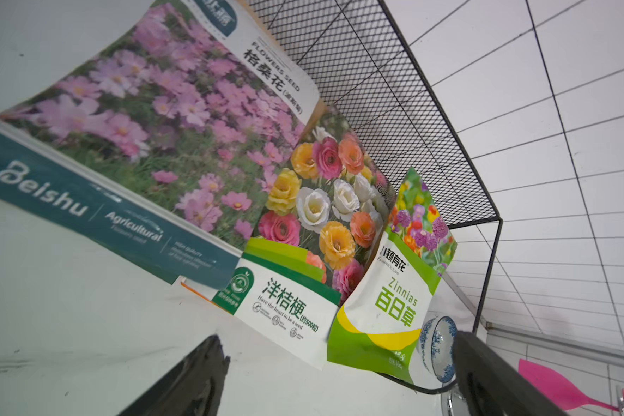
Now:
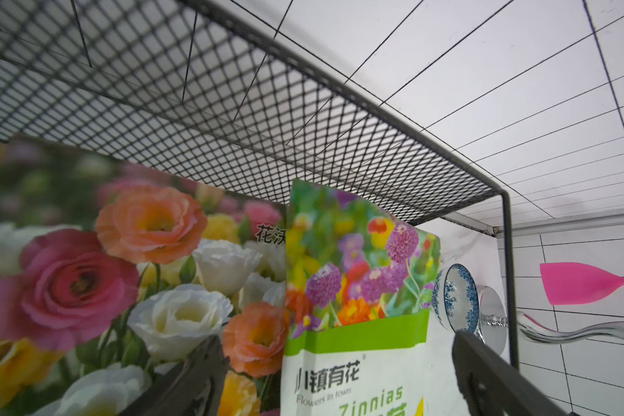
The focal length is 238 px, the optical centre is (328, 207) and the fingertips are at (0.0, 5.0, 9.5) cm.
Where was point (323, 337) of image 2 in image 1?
[397, 238]
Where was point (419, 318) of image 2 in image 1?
[434, 275]
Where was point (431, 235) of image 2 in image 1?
[453, 237]
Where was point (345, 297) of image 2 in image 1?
[408, 232]
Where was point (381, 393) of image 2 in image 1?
[408, 291]
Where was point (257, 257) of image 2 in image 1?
[373, 194]
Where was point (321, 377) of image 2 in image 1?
[391, 254]
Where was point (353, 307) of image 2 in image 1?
[410, 239]
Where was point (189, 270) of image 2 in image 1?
[352, 180]
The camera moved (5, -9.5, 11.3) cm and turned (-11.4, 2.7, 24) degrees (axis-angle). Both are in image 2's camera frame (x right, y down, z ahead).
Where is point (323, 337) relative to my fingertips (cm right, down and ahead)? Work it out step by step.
Same point in image 1: (397, 238)
Lens distortion: small
Corrected for the turn = (397, 238) rotated by (11.4, -2.7, -24) degrees = (382, 163)
Disparity in y = 163 - 337 = -174 px
Pixels from centre = 163 - 207 = -44 px
Depth = (focal length * move down - pixels from centre * move ahead) / disparity = (238 * (-9.5) - (-44) * 11.3) / (-174) = (-2261 - (-497.2)) / (-174) = -1763.8 / (-174) = 10.1 cm
Right of the camera ≈ -0.2 cm
Down from the camera ≈ 5.2 cm
From the fingertips = (right, down, depth) - fingertips = (-0.2, 5.2, 10.1) - (0.0, 5.0, 9.5) = (-0.2, 0.2, 0.6) cm
Between the fingers? yes
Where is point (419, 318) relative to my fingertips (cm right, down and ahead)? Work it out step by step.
Same point in image 1: (434, 275)
Lens distortion: small
Corrected for the turn = (434, 275) rotated by (11.4, -2.7, -24) degrees = (427, 182)
Disparity in y = 182 - 318 = -136 px
Pixels from centre = 182 - 207 = -25 px
Depth = (focal length * move down - pixels from centre * move ahead) / disparity = (238 * (-9.5) - (-25) * 11.3) / (-136) = (-2261 - (-282.5)) / (-136) = -1978.5 / (-136) = 14.5 cm
Right of the camera ≈ 5.6 cm
Down from the camera ≈ 6.4 cm
From the fingertips = (right, down, depth) - fingertips = (5.6, 6.4, 14.5) - (0.0, 5.0, 9.5) = (5.6, 1.4, 5.0) cm
Between the fingers? no
